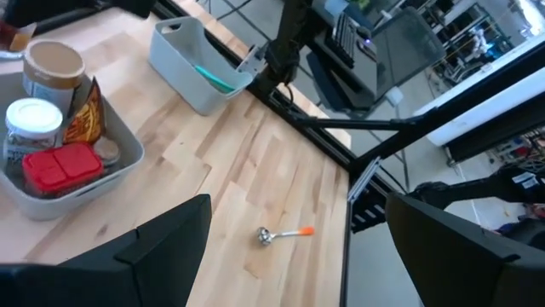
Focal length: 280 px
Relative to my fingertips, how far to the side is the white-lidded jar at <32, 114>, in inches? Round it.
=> Close to 11 inches to the left.
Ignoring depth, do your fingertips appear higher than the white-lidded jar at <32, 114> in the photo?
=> No.
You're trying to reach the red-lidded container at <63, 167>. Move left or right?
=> I'd say left.
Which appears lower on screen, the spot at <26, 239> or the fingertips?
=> The spot at <26, 239> is lower in the photo.
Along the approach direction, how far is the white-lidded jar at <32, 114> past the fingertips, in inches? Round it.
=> About 7 inches along the axis.
